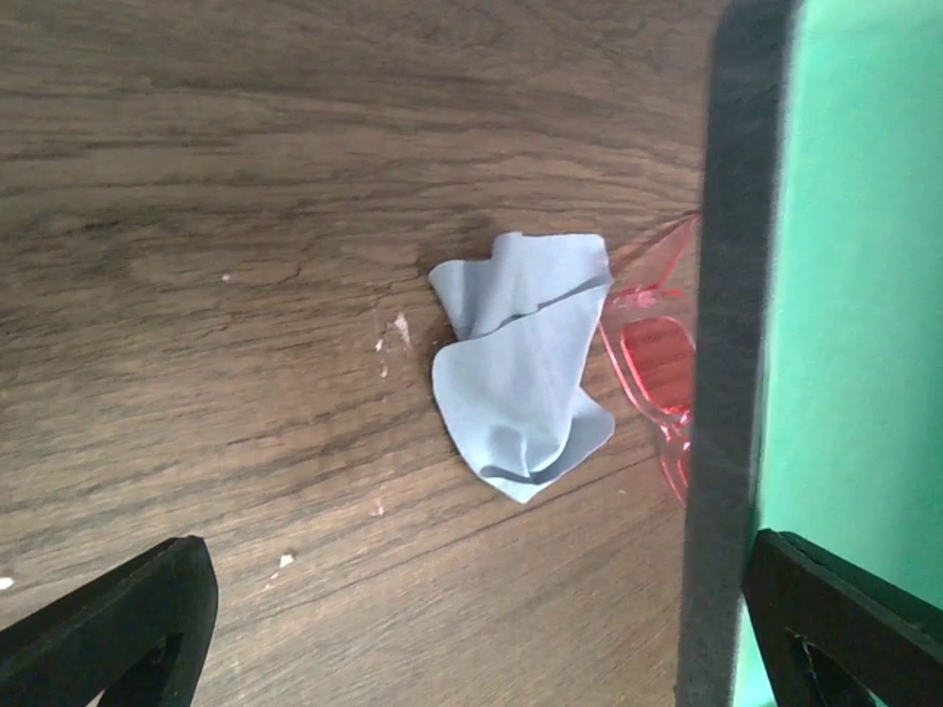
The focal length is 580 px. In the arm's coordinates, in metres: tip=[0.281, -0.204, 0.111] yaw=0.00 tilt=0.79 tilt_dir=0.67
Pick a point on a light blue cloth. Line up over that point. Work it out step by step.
Light blue cloth: at (522, 308)
Where the gripper would land: (271, 479)
Gap right in the picture ~ 0.094 m
Gap up in the picture ~ 0.057 m
Picture right, in the arm's axes = (cos(yaw), sin(yaw)) = (cos(0.00), sin(0.00)) = (1.000, 0.000)
Picture up, in the arm's axes = (-sin(yaw), cos(yaw)) = (0.000, 1.000)
Move = gap right * picture right + gap up * picture up = 0.094 * (1.000, 0.000) + 0.057 * (0.000, 1.000) = (0.094, 0.057) m
Target = tip + move = (0.281, -0.204) + (0.094, 0.057) = (0.375, -0.147) m
Distance to move = sqrt(0.094**2 + 0.057**2) = 0.110 m
Lined up to begin with (within 0.02 m)? 0.110 >= 0.02, so no
